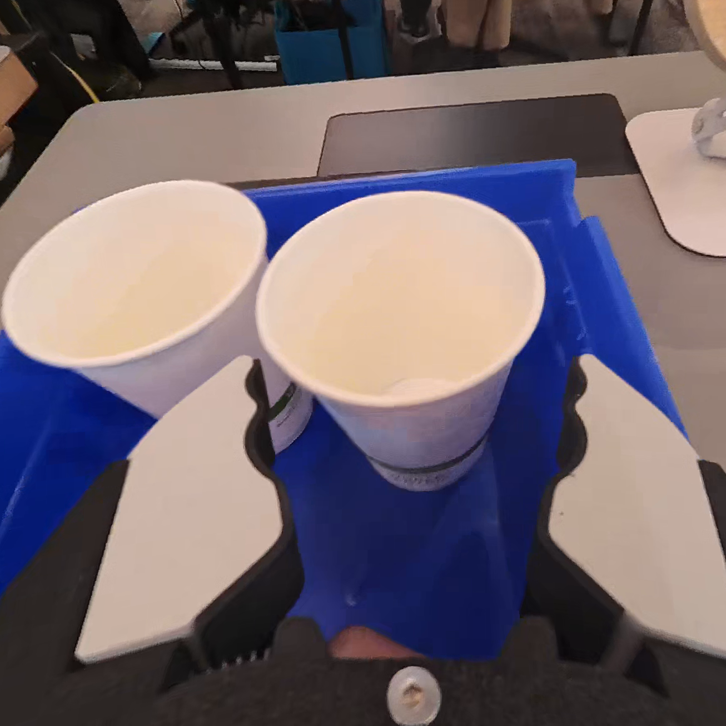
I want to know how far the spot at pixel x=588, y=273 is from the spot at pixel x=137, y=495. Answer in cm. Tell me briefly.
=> The spot at pixel x=588, y=273 and the spot at pixel x=137, y=495 are 15.2 cm apart.
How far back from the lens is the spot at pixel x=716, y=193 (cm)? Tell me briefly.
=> The distance between the lens and the spot at pixel x=716, y=193 is 28.5 cm.
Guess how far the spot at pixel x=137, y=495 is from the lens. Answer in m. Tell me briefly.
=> The depth of the spot at pixel x=137, y=495 is 0.083 m.
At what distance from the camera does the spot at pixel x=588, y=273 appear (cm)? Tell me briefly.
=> The camera is separated from the spot at pixel x=588, y=273 by 15.5 cm.
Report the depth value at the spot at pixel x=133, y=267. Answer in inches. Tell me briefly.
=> The camera sees the spot at pixel x=133, y=267 at a depth of 7.3 in.
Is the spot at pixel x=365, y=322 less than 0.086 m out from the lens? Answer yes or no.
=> No.
